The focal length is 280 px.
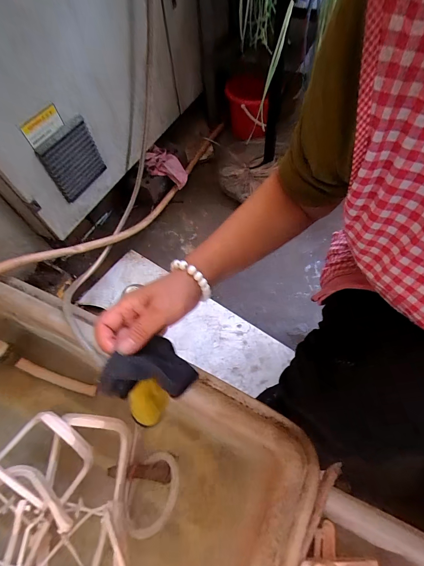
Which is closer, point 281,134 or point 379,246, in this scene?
point 379,246

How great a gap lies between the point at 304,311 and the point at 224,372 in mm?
288

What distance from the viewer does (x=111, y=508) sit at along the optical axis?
51.2 cm

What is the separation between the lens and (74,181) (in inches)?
29.95

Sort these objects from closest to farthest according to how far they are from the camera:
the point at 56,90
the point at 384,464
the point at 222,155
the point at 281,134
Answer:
the point at 384,464
the point at 56,90
the point at 281,134
the point at 222,155

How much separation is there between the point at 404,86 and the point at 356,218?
0.310 ft

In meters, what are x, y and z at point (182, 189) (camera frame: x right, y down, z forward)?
(-0.117, -0.372, 1.105)

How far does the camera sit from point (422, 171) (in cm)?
17.9

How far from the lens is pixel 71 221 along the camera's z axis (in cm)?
81.3

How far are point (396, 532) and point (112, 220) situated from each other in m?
1.173

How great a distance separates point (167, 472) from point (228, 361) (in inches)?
11.05

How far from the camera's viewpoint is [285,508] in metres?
0.383

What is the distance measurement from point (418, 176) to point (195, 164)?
3.661 feet

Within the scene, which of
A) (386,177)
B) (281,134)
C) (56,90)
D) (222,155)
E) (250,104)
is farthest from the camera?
(222,155)

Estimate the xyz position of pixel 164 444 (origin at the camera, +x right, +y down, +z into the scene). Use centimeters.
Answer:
(-10.3, 35.0, 60.0)

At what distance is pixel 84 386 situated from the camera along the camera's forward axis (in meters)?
0.697

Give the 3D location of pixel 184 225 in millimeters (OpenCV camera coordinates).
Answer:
(-102, -217, 1041)

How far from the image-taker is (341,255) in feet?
1.425

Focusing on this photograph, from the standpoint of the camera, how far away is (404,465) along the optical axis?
2.144ft

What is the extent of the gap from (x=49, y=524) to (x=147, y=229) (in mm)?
826

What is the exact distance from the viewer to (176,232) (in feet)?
3.386

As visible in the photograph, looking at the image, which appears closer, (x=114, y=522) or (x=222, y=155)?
(x=114, y=522)

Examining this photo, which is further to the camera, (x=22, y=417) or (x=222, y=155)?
(x=222, y=155)
